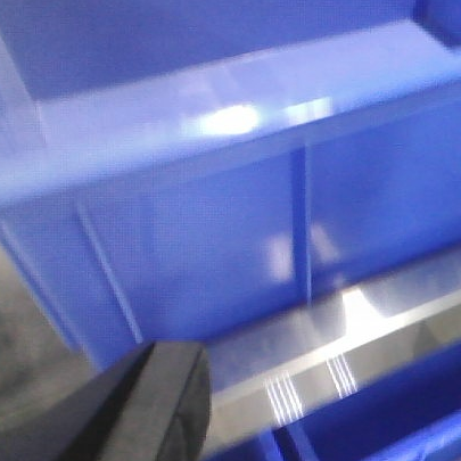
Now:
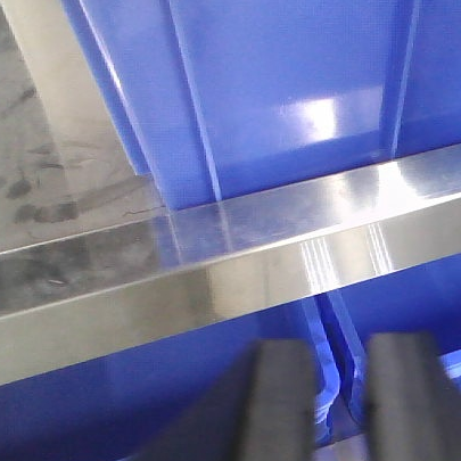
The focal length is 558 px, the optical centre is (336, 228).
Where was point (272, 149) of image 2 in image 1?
[195, 307]
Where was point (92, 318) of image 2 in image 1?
out of view
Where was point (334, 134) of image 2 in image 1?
[252, 287]
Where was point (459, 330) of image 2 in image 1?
[405, 409]
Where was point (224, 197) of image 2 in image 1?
hidden
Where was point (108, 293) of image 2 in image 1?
out of view
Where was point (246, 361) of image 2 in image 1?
on the gripper
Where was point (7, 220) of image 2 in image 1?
out of view
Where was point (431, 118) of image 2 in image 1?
[339, 261]
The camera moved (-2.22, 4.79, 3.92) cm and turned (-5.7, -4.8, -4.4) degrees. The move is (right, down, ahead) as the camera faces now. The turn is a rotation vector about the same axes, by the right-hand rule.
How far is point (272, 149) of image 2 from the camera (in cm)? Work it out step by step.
Match in image 1: (195, 307)
Lens distortion: small
Corrected for the turn = (195, 307) rotated by (5.7, 4.8, 4.4) degrees = (241, 241)
Disparity in y = 241 - 149 = 92 px
Pixels from centre = 241 - 228 = 13 px
Depth = (focal length × move down - pixels from centre × move ahead) / disparity = (558 × 4.79 - 13 × 3.92) / 92 = (2672.82 - 50.96) / 92 = 2621.86 / 92 = 28.5 cm
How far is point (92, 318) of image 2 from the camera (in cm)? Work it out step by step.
Match in image 1: out of view, so can't triangulate
Estimated depth ≈ 27.1 cm
